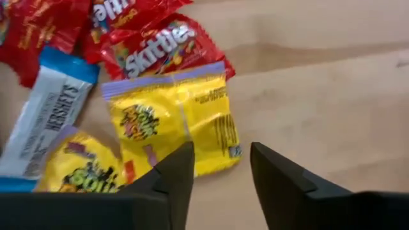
lens-to-pixel (268, 103) distance: 15.2 centimetres
lens-to-yellow packet near (171, 121) distance: 13.3 centimetres
lens-to-pixel (72, 19) distance: 11.9 centimetres
lens-to-pixel (235, 202) distance: 15.1 centimetres
lens-to-pixel (339, 45) distance: 15.8 centimetres
lens-to-pixel (237, 17) distance: 14.8 centimetres
straight-line distance pixel (72, 19) to pixel (339, 45): 18.5 centimetres
camera range to pixel (249, 78): 15.0 centimetres
